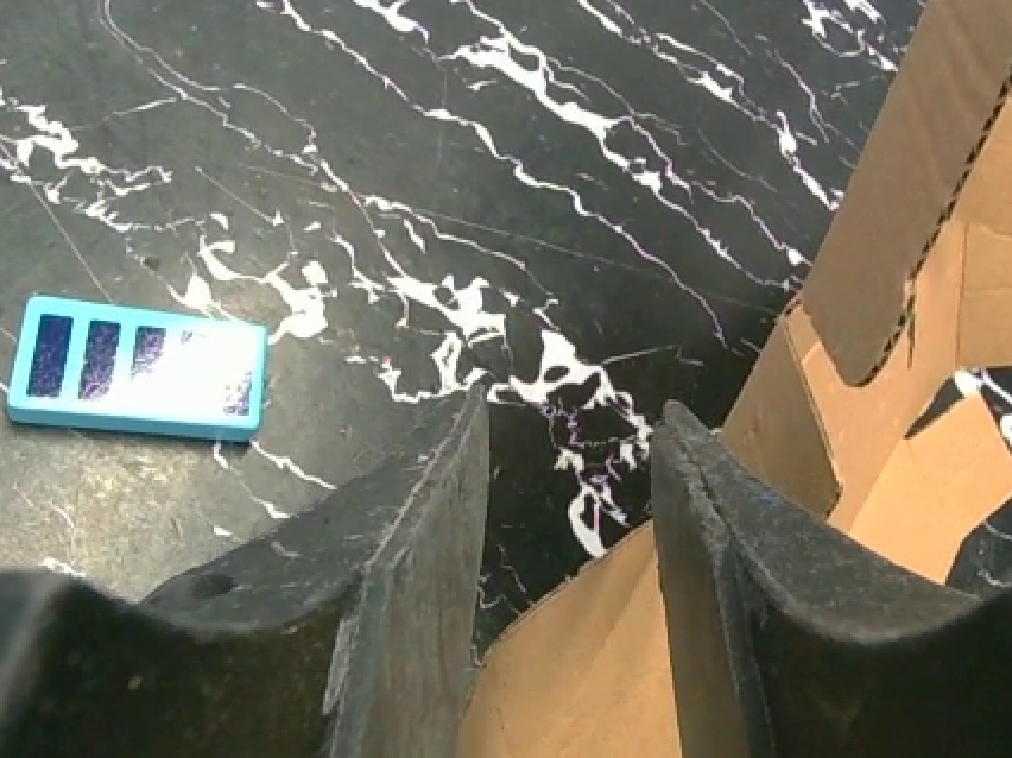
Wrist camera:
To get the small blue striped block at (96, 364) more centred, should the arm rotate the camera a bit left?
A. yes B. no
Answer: A
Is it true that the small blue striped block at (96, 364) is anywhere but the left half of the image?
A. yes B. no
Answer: B
